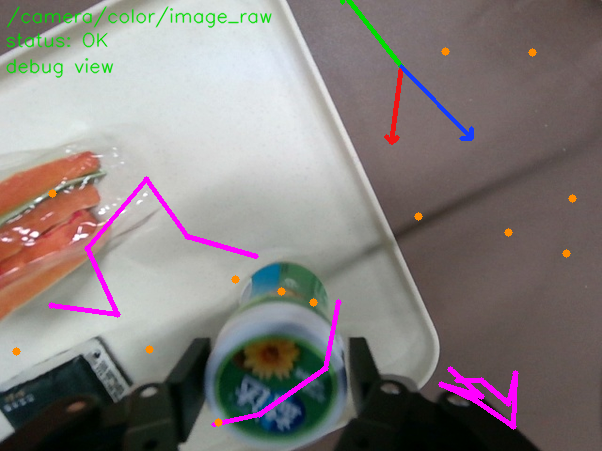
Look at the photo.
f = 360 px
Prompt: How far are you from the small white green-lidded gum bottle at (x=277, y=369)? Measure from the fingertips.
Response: 2.2cm

